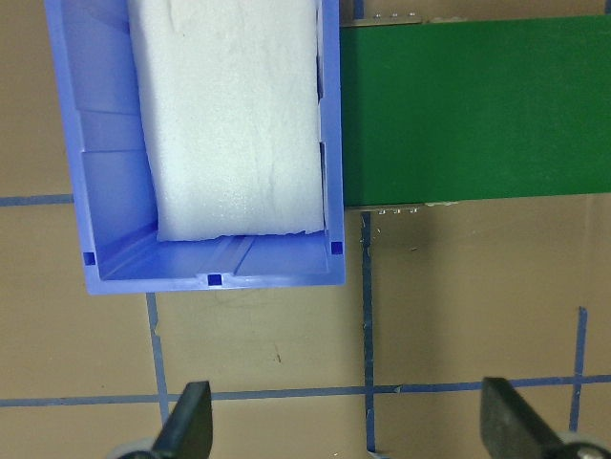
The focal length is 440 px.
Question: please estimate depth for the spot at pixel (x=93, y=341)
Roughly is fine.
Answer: It's roughly 50 cm from the lens.

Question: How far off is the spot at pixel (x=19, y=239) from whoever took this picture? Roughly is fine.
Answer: About 48 cm.

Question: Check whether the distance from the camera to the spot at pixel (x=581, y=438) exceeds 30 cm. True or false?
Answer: true

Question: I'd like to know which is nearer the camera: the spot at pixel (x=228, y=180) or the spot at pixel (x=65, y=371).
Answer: Should be the spot at pixel (x=228, y=180).

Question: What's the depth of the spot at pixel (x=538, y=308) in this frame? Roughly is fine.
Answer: Around 49 cm.

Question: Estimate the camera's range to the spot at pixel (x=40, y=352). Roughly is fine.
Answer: 50 cm.

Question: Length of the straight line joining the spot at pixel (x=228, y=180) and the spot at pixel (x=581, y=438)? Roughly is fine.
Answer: Approximately 51 cm.

